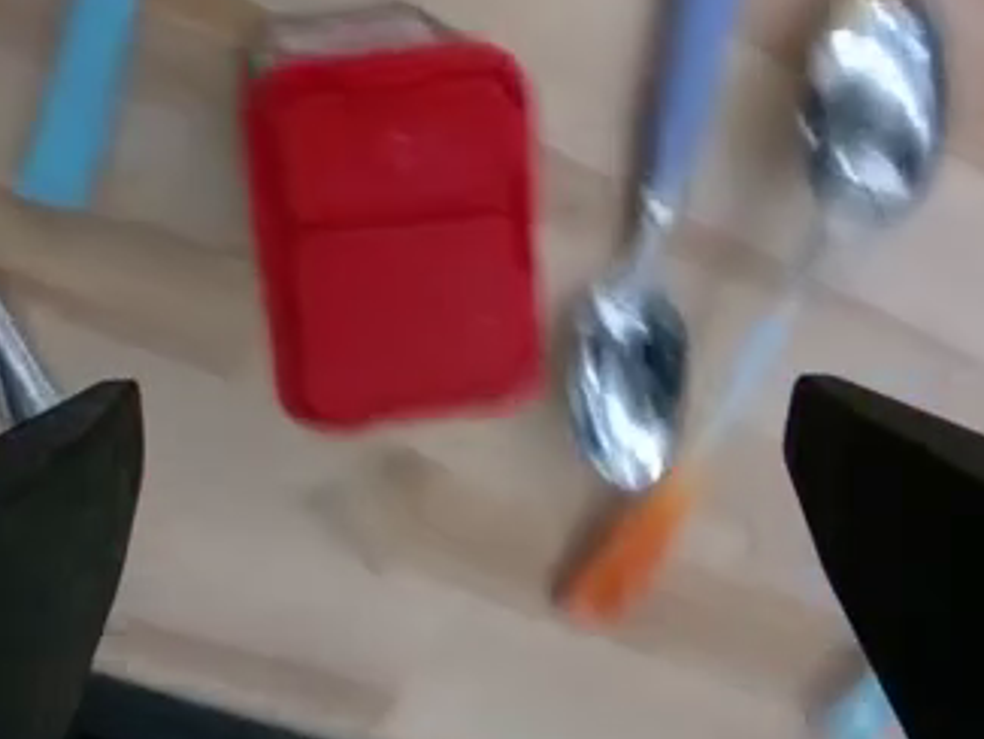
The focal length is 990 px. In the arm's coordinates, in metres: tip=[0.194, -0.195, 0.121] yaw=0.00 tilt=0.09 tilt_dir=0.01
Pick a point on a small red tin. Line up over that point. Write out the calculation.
Small red tin: at (395, 234)
Spot straight below the gripper: (408, 244)
Error right in the picture ≈ -0.002 m
Error up in the picture ≈ 0.002 m
Picture right, in the arm's axes = (cos(yaw), sin(yaw)) = (cos(0.00), sin(0.00)) = (1.000, 0.000)
Picture up, in the arm's axes = (-sin(yaw), cos(yaw)) = (0.000, 1.000)
Move = error right * picture right + error up * picture up = -0.002 * (1.000, 0.000) + 0.002 * (0.000, 1.000) = (-0.002, 0.002) m
Goal = tip + move = (0.194, -0.195) + (-0.002, 0.002) = (0.192, -0.193) m
Length of the move = sqrt((-0.002)^2 + 0.002^2) = 0.003 m
Already lined up (within 0.02 m)? 0.003 < 0.02, so yes
